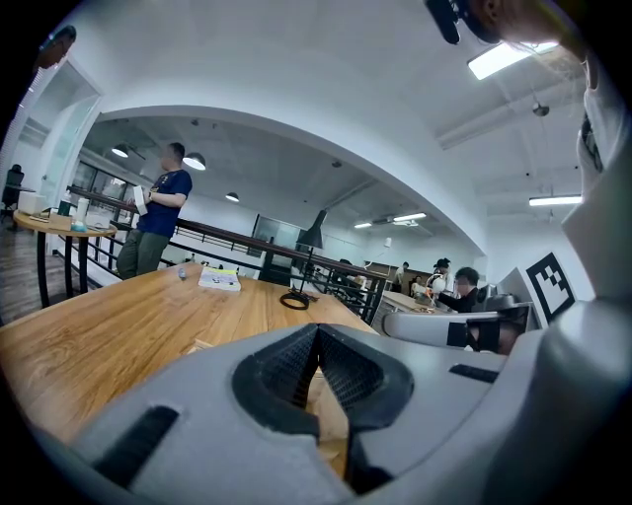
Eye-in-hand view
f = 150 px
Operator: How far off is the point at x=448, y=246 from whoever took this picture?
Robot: 12.9 ft
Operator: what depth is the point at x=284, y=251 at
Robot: 4.3 ft
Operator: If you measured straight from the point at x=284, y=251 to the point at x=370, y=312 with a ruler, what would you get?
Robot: 4.2 ft
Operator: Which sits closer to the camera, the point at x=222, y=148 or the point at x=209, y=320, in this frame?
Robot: The point at x=209, y=320
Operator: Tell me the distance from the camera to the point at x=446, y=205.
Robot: 6.2 ft
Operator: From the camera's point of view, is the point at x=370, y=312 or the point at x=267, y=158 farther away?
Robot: The point at x=267, y=158
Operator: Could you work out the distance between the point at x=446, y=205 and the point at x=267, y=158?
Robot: 15.3 ft
